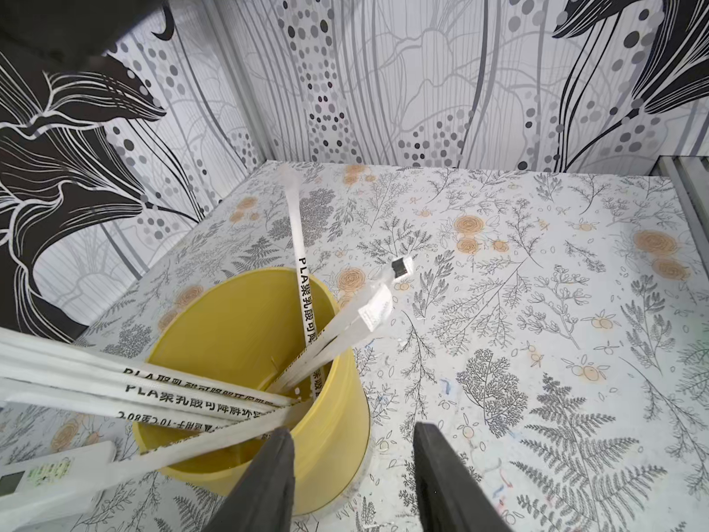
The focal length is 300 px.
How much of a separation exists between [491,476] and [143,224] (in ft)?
1.91

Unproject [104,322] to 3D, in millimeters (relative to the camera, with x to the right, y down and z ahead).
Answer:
(-358, 76, 424)

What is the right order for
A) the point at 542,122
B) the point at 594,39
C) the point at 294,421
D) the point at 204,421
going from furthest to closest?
1. the point at 542,122
2. the point at 594,39
3. the point at 294,421
4. the point at 204,421

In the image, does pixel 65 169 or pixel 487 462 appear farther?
pixel 65 169

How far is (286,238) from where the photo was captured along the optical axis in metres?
0.48

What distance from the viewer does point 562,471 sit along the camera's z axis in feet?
0.75

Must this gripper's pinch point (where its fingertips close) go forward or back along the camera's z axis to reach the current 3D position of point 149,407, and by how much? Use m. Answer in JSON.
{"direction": "forward", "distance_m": 0.049}

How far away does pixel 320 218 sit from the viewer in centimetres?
49.6

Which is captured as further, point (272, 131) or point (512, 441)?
point (272, 131)

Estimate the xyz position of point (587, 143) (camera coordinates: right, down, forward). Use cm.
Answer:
(36.7, -18.1, 47.9)

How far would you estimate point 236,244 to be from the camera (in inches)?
19.28

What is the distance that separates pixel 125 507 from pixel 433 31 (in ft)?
2.14

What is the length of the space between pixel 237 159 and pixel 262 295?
0.55 meters

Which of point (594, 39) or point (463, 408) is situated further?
point (594, 39)

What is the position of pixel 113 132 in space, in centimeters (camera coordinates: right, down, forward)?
(-36.6, -19.0, 45.0)

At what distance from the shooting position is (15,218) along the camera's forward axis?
1.219ft

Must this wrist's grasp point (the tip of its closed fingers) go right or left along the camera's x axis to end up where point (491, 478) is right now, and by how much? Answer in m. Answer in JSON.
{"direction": "right", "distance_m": 0.106}

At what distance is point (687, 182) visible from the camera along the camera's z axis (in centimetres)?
40.8

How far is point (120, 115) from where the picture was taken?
1.496 feet

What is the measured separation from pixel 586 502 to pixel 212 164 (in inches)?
27.42

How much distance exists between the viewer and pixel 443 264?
38.6 centimetres

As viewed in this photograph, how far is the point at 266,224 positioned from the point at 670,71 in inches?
23.41

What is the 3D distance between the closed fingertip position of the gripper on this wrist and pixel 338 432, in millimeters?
74

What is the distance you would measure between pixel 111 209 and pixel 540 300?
60.6 cm

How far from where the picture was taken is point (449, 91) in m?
0.50

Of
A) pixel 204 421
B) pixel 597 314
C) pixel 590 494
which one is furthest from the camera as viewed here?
pixel 597 314

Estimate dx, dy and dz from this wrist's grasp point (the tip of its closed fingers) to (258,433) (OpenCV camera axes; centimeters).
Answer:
(-5.2, 3.5, 6.8)
